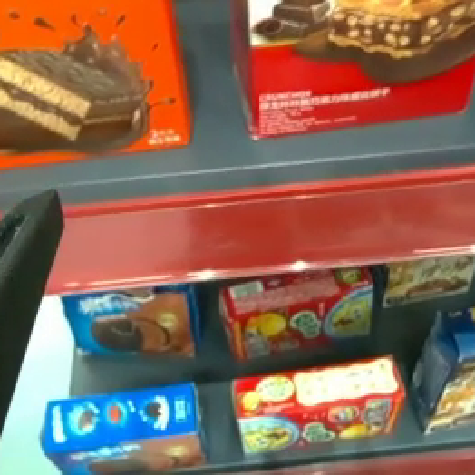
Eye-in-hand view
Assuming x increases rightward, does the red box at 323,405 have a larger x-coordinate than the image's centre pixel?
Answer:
yes
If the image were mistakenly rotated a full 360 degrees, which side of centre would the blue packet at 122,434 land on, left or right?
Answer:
left
